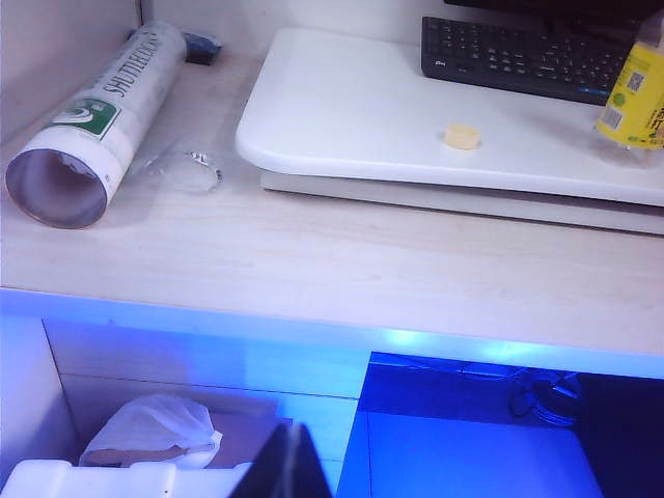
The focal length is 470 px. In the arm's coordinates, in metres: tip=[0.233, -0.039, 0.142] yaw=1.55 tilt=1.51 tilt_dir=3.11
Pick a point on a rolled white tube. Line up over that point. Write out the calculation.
Rolled white tube: at (94, 125)
Where the gripper would land: below the image
Offset right in the image ≈ -0.183 m
Offset up in the image ≈ 0.309 m
Image right, in the arm's axes = (cos(yaw), sin(yaw)) = (cos(1.55), sin(1.55)) = (0.021, 1.000)
Image up, in the arm's axes = (-sin(yaw), cos(yaw)) = (-1.000, 0.021)
Move = offset right * image right + offset up * image up = -0.183 * (0.021, 1.000) + 0.309 * (-1.000, 0.021) = (-0.313, -0.177) m
Goal = tip + move = (0.233, -0.039) + (-0.313, -0.177) = (-0.080, -0.216) m
Distance to move = sqrt((-0.313)^2 + (-0.177)^2) = 0.360 m
Lined up to begin with (within 0.02 m)? 0.360 >= 0.02, so no
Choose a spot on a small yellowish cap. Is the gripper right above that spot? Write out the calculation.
Small yellowish cap: at (463, 136)
Where the gripper would land: below the image
Offset right in the image ≈ 0.134 m
Offset up in the image ≈ 0.393 m
Image right, in the arm's axes = (cos(yaw), sin(yaw)) = (cos(1.55), sin(1.55)) = (0.021, 1.000)
Image up, in the arm's axes = (-sin(yaw), cos(yaw)) = (-1.000, 0.021)
Move = offset right * image right + offset up * image up = 0.134 * (0.021, 1.000) + 0.393 * (-1.000, 0.021) = (-0.390, 0.142) m
Goal = tip + move = (0.233, -0.039) + (-0.390, 0.142) = (-0.157, 0.103) m
Distance to move = sqrt((-0.390)^2 + 0.142^2) = 0.415 m
Lined up (within 0.02 m)? 0.415 >= 0.02, so no
